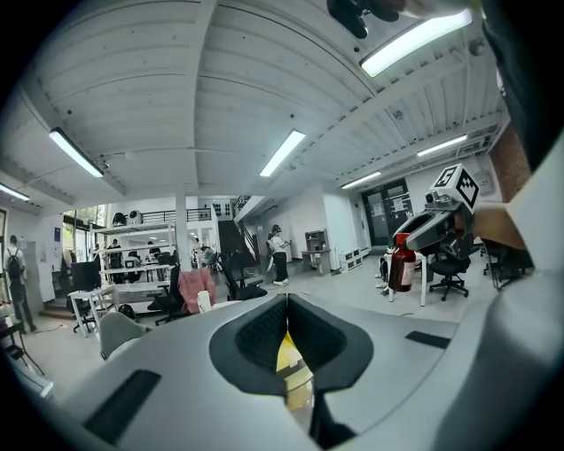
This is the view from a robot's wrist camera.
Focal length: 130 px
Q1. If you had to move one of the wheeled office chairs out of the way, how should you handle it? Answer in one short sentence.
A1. Push it slowly and steadily by its backrest so it rolls without tipping.

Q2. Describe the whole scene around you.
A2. You are in a bright, open workspace with a white ceiling and long strip lights. There are desks, office chairs and shelves around the room, and a few people are standing in the background. Your dark gripper jaws are in the foreground, and another gripper-like device with a black-and-white marker is on the right.

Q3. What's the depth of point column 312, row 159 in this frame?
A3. 2.70m.

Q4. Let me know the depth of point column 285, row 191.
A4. 4.22m.

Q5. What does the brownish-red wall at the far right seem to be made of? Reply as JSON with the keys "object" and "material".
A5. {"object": "wall", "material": "brick"}

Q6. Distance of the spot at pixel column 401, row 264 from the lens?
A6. 0.19m.

